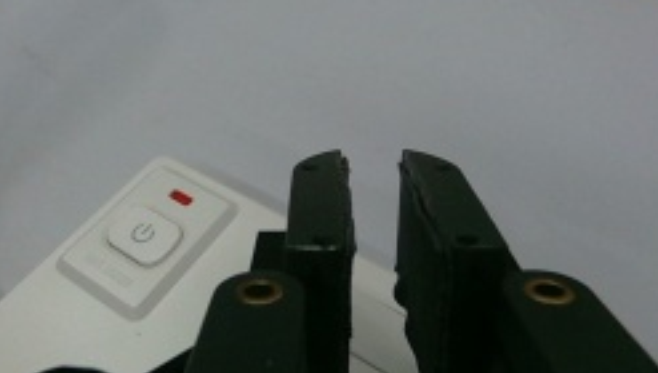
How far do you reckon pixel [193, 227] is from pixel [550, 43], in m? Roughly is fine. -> 0.16
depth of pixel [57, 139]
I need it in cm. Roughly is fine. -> 20
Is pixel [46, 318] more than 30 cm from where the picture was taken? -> No.
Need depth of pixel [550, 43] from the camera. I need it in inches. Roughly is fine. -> 9
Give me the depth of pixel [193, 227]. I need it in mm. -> 144
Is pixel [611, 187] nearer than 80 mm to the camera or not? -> No.
